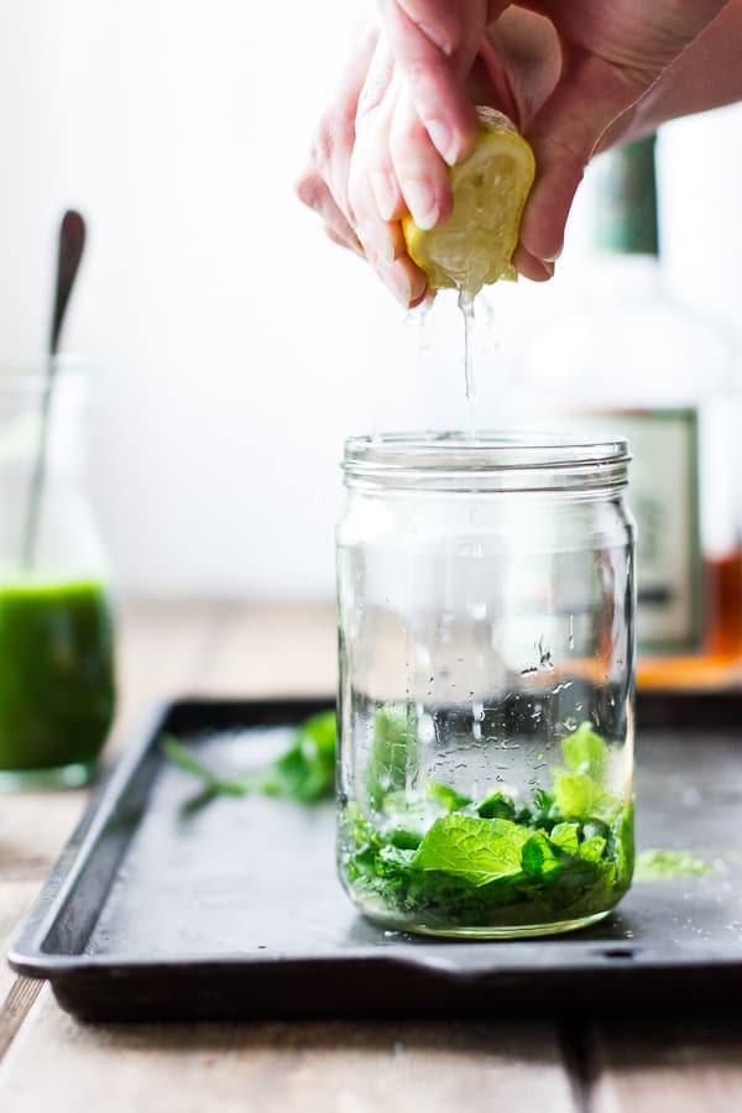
Please tell me the depth of the squeezed lemon half as seen from the camera. Round it. Tell me briefly. Answer: I'd estimate 0.62 m.
Please tell me the depth of the glass jar rim at (486, 460) as seen from the camera. Round it. Tell me briefly. Answer: I'd estimate 0.64 m.
Please tell me the depth of the bottle label as seen from the camera. Round it. Tell me briefly. Answer: I'd estimate 0.96 m.
Please tell me the depth of the metal spoon as seen from the camera. Round it. Tell me briefly. Answer: I'd estimate 0.80 m.
Please tell me the depth of the small glass jar at (486, 682) as seen from the camera. Round it. Tell me briefly. Answer: I'd estimate 0.65 m.
Please tell me the depth of the spot at pixel (684, 908) as seen from the camera. Round it. Tell me briefly. Answer: I'd estimate 0.66 m.
